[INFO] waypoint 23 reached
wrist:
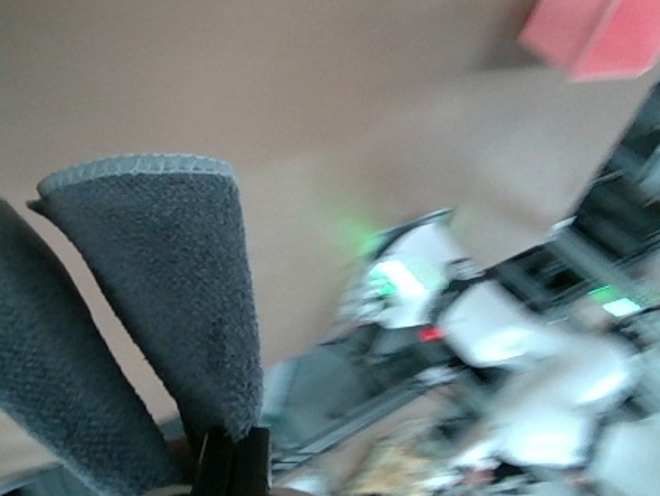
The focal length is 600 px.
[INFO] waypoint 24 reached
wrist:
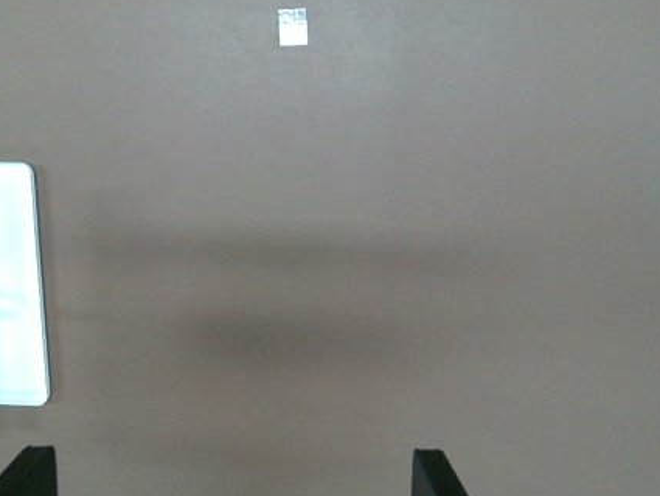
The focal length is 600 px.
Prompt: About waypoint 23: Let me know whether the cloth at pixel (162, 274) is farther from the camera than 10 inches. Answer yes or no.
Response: No

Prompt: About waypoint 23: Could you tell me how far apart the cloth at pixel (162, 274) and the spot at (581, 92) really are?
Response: 46.5 inches

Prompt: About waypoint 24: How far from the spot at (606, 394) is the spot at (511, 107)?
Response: 11.5 inches

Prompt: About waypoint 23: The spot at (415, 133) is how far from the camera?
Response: 34.7 inches

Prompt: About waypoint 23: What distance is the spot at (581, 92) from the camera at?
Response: 46.0 inches

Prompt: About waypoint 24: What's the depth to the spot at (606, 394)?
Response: 24.0 inches

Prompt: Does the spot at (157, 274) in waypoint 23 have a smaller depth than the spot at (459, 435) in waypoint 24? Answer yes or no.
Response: Yes

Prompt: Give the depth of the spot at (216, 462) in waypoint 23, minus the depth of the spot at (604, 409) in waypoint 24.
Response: -18.7 inches

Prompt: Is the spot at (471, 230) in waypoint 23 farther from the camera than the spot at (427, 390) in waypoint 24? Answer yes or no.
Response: Yes

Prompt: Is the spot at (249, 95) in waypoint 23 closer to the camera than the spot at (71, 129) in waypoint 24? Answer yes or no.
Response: No

